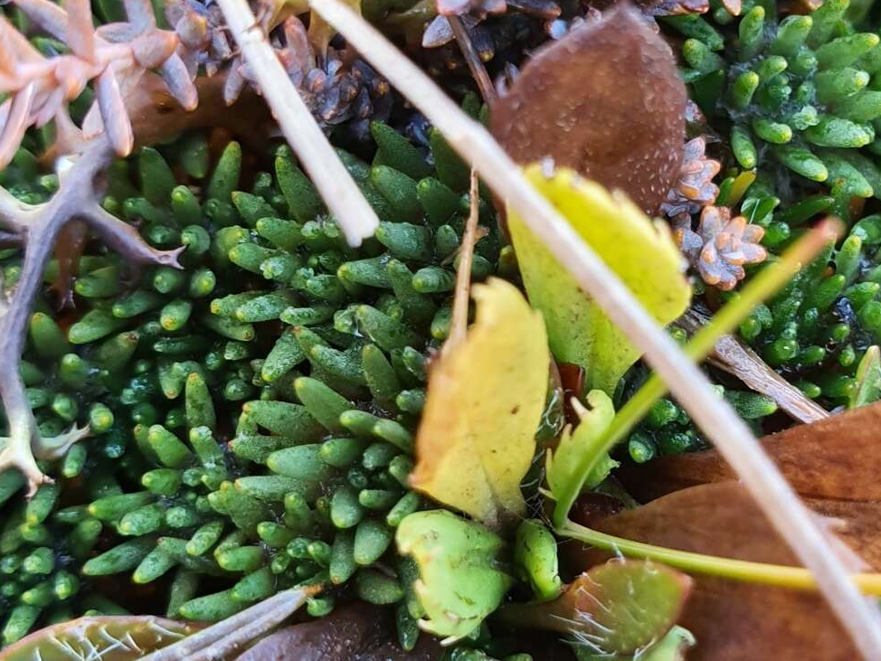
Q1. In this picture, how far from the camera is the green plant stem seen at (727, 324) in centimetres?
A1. About 6.9 centimeters

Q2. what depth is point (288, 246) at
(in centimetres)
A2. About 9.7 centimeters

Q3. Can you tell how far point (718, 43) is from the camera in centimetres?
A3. About 10.2 centimeters

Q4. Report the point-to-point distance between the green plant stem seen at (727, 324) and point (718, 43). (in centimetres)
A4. About 3.8 centimeters

